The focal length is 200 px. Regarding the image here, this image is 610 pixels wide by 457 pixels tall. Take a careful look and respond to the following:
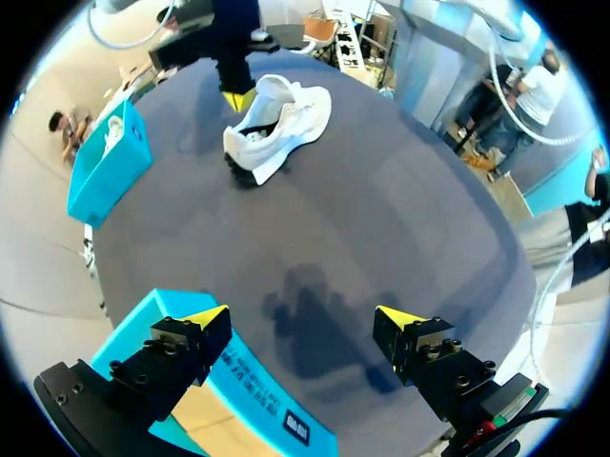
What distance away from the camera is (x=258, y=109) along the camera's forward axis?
0.33 meters

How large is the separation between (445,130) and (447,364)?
1072 millimetres

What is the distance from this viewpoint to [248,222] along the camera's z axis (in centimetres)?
35.6

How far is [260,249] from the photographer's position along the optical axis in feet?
1.12

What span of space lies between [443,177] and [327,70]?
1.615 feet

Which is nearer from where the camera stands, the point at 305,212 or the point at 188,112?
the point at 305,212

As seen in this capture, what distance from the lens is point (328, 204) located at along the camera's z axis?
14.13 inches

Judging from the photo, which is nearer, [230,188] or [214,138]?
[230,188]

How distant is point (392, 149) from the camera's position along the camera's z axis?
390 millimetres

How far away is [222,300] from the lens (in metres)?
0.32

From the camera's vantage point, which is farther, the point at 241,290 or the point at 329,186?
the point at 329,186

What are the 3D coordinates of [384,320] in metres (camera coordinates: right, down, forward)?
(0.046, 0.049, 0.100)

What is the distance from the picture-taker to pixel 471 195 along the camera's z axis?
1.151ft

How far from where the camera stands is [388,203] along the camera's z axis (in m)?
0.35

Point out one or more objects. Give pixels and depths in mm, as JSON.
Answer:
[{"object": "shoe", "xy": [280, 123], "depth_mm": 306}]

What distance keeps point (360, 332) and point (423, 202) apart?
0.28 m

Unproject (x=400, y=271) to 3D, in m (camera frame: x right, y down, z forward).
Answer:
(0.169, 0.067, 0.316)

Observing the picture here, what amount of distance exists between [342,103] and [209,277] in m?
0.51
